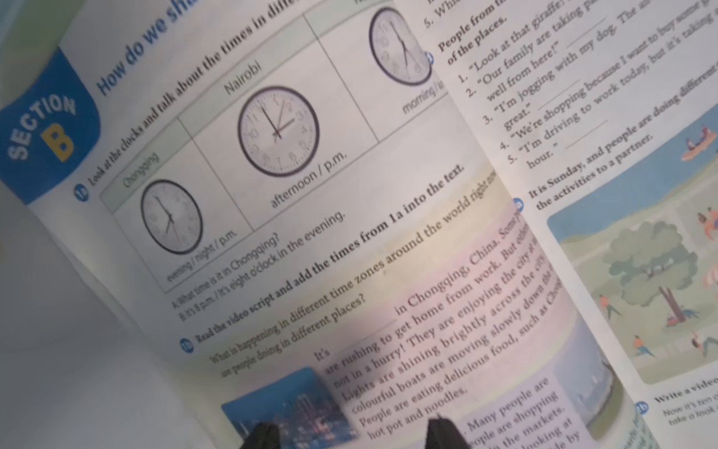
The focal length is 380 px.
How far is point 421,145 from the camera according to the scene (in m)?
0.124

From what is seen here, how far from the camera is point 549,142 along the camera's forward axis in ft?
0.452

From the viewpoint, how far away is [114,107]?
4.60 inches

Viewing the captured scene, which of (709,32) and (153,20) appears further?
(709,32)

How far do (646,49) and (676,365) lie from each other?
0.117m

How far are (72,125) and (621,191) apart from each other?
197mm

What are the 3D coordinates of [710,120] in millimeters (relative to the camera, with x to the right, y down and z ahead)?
(125, -35, 133)

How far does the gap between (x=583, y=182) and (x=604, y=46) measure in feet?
0.148

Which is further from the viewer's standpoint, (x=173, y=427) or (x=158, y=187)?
(x=173, y=427)

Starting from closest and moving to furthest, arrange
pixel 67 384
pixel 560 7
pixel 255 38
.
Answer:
pixel 255 38 → pixel 560 7 → pixel 67 384

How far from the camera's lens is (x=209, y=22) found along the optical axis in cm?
10.3

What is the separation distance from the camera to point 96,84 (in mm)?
118

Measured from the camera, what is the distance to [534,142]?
13.8cm

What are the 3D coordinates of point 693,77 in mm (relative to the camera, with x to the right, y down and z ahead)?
(117, -48, 130)

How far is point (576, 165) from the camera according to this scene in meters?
0.140

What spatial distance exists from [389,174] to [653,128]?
0.321 feet

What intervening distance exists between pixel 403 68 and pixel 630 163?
0.090 m

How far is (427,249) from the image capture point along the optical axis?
12.8 centimetres

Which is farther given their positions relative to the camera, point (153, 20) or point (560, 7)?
point (560, 7)

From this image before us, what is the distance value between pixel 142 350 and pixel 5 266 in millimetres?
66

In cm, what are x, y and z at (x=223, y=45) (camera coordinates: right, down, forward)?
(-3.8, -4.7, 10.4)

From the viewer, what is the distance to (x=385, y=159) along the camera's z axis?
0.391ft

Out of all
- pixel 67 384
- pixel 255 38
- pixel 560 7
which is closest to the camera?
pixel 255 38
